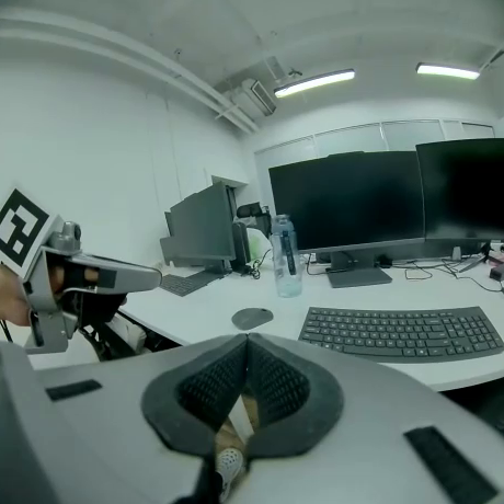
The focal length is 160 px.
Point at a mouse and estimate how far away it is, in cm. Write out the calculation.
Pixel: (252, 319)
Endpoints: (231, 319), (272, 319)
Apparent size = 272 − 231 = 41 px
Actual size ≈ 10.6 cm
Depth = focal length × actual size ÷ apparent size = 160 × 10.6 ÷ 41 = 41.4 cm
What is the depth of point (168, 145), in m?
1.601
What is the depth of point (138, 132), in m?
1.272
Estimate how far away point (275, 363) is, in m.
0.076
